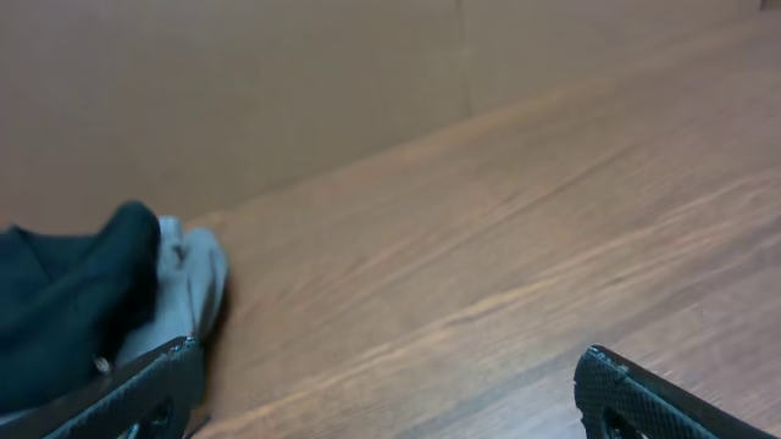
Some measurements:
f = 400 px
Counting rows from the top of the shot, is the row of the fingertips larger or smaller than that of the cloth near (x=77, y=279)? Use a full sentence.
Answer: The row number is larger for the fingertips.
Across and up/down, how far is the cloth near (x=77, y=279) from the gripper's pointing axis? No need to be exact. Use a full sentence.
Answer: The gripper should go 189 millimetres to the left and 64 millimetres down.
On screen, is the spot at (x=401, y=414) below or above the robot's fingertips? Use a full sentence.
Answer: The spot at (x=401, y=414) appears below the robot's fingertips in the photo.
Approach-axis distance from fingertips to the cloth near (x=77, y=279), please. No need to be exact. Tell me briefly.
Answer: 126 millimetres in the pointing direction.
